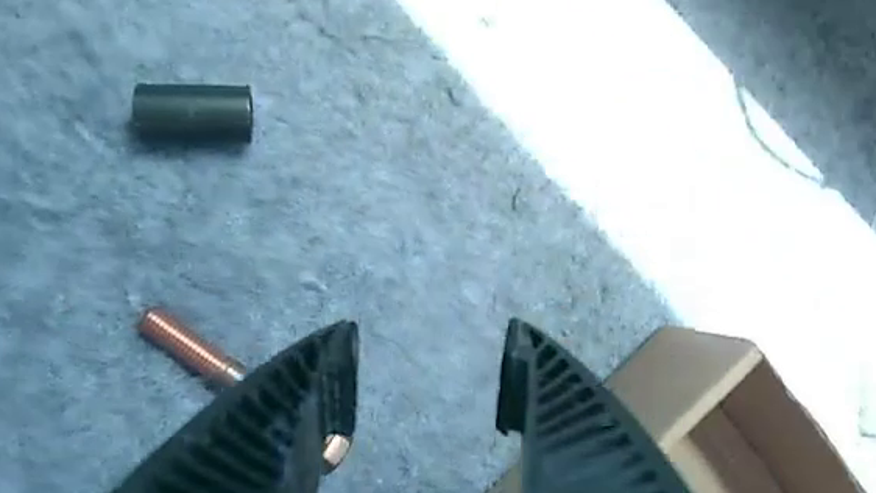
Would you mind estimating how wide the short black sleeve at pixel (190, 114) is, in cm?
1.9 cm
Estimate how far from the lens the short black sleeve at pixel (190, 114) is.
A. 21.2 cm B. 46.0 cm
A
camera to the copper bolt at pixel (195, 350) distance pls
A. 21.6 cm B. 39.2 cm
A
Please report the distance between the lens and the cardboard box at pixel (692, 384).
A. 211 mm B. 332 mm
A
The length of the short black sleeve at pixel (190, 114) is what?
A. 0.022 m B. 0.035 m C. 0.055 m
B
